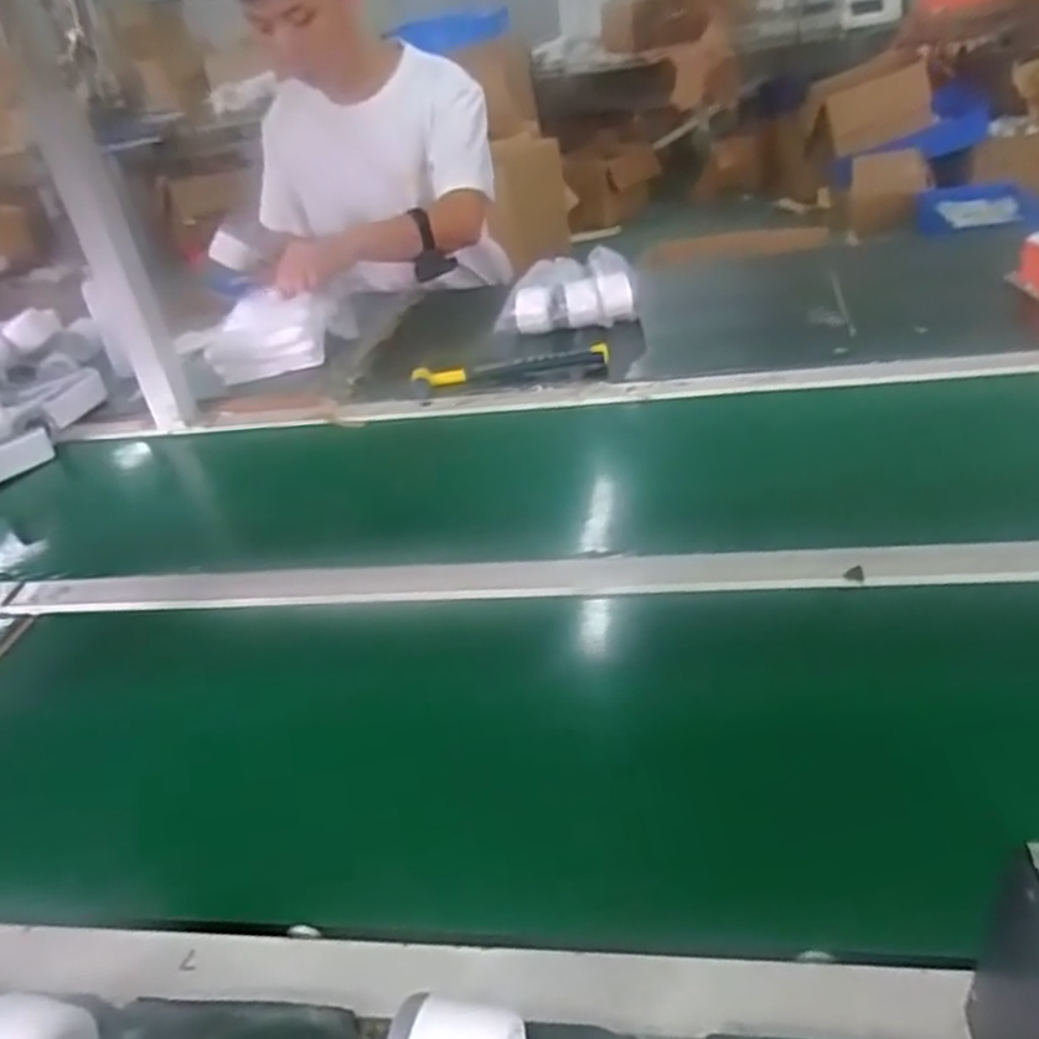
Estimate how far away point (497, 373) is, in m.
1.08
